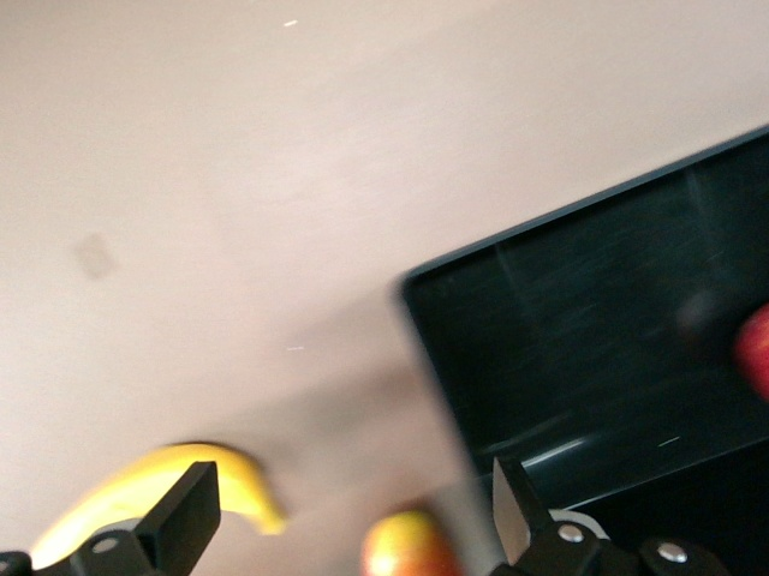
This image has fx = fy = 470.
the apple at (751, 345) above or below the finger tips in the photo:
above
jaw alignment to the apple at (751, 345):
26.7 centimeters to the right, then 1.1 centimeters up
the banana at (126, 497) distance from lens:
32.9 centimeters
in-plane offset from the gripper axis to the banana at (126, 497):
17.6 centimeters to the left, then 9.8 centimeters down
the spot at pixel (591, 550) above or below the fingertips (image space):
below
